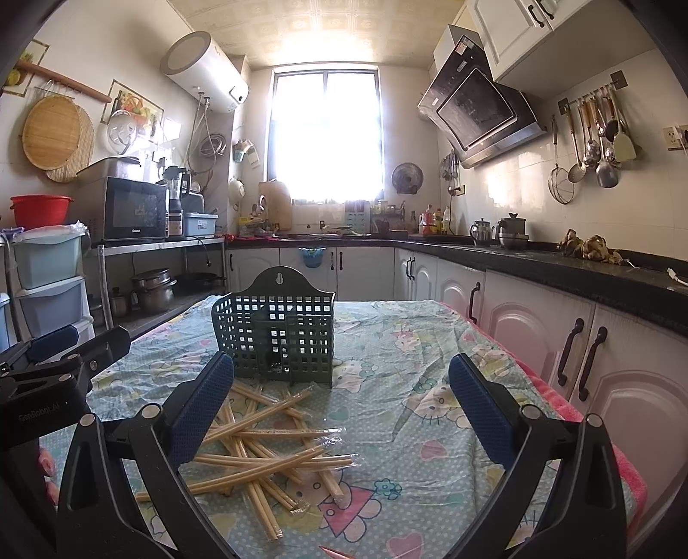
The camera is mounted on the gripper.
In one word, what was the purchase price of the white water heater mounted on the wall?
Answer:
Unknown
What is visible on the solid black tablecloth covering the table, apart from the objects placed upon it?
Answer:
The tablecloth is light blue and patterned, not solid black.
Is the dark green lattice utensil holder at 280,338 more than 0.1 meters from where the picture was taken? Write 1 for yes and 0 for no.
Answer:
1
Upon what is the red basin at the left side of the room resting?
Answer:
A stack of plastic storage bins
